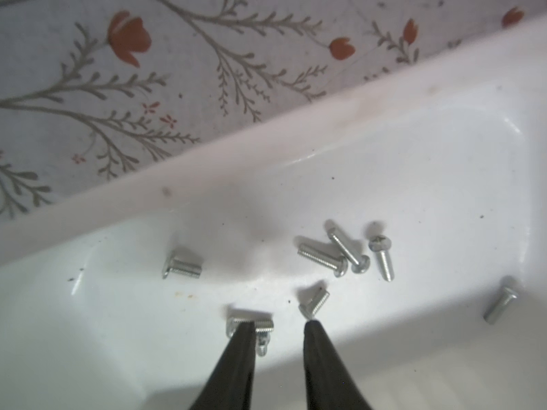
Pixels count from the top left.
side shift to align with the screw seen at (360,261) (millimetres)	right: 34
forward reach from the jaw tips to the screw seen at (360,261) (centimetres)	2
